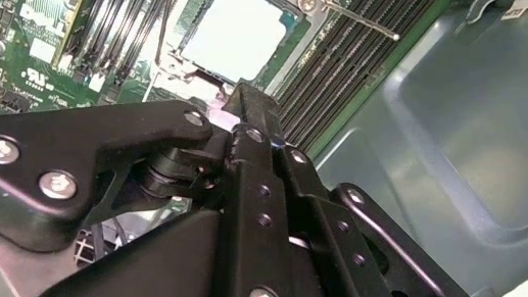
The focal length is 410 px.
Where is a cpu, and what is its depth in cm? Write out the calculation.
Pixel: (239, 30)
Edges: (203, 15), (271, 57)
Apparent size = sqrt((271 - 203)**2 + (57 - 15)**2) = 80 px
Actual size ~ 4.5 cm
Distance from the camera = focal length * actual size / apparent size = 410 * 4.5 / 80 = 23.1 cm
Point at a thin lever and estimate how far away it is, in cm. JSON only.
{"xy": [356, 18], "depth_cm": 22.2}
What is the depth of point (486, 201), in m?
0.150
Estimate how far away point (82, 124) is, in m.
0.086
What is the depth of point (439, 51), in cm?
21.7
